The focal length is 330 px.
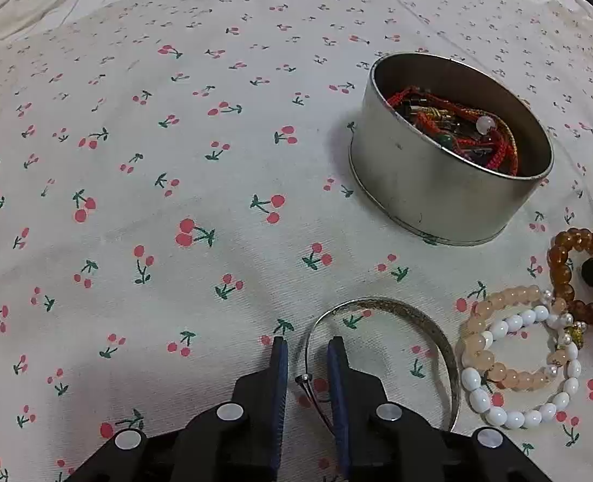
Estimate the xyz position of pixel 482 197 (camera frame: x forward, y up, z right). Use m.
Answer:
(0.119, 0.019, 0.074)

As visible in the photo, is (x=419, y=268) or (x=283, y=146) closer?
(x=419, y=268)

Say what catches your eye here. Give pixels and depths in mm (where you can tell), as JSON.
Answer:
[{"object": "cherry-print sheet", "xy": [142, 182], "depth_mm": 152}, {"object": "white bead bracelet", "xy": [521, 417]}, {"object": "round metal tin", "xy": [413, 182], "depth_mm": 129}, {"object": "peach bead bracelet", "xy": [473, 344]}, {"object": "silver bangle", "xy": [441, 338]}]

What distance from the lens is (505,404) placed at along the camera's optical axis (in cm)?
10.7

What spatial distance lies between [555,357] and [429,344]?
7.1cm

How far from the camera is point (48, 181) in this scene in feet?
0.490

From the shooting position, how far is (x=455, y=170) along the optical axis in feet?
0.372

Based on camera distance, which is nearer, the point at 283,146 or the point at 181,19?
the point at 283,146

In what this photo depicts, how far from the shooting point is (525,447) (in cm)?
9.4

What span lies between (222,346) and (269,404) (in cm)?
4.6

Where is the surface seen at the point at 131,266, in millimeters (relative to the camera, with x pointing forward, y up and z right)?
(135, -11, -73)

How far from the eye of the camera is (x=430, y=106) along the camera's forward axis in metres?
0.169

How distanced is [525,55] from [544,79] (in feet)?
0.168

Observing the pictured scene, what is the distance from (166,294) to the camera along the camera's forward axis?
5.16 inches

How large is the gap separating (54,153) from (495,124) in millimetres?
247

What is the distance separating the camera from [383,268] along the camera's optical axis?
0.135 metres

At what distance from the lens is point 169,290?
13.2 centimetres

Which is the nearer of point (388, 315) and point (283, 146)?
point (388, 315)
